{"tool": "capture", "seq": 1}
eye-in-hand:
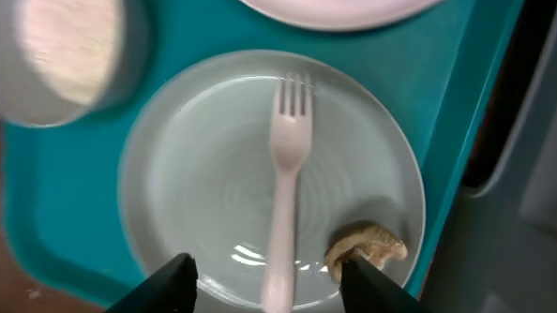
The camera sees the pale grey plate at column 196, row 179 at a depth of 21 centimeters.
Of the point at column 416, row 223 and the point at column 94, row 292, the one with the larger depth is the point at column 94, row 292.
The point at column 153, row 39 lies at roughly 20 centimeters from the camera.
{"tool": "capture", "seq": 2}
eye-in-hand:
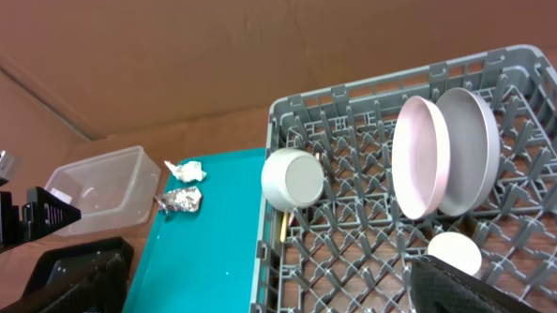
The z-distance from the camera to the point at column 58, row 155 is 103 centimeters.
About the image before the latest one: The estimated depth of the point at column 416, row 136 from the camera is 18 centimeters.
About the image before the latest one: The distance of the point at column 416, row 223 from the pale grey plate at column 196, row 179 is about 14 centimeters.
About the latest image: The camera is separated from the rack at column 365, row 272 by 47 centimeters.
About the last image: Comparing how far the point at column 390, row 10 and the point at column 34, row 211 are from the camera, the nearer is the point at column 34, row 211.
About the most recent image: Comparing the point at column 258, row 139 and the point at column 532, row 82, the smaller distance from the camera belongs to the point at column 532, row 82.
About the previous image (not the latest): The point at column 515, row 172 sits 14 centimeters from the camera.
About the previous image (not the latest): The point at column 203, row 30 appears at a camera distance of 19 centimeters.
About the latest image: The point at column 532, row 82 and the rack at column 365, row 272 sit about 44 centimeters from each other.
